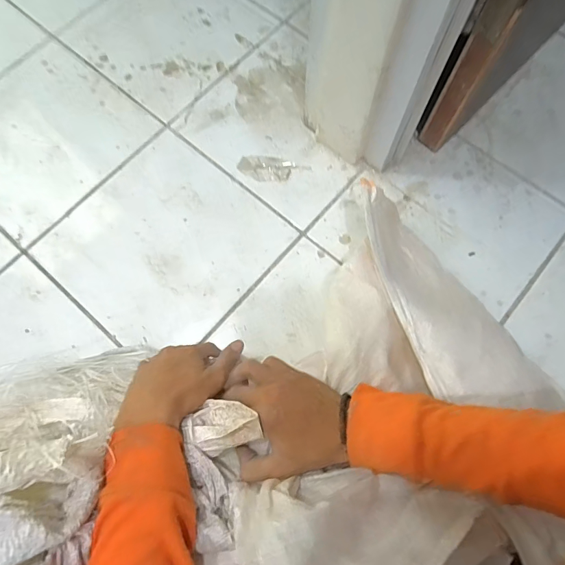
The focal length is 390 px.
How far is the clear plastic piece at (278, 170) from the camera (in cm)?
62.2
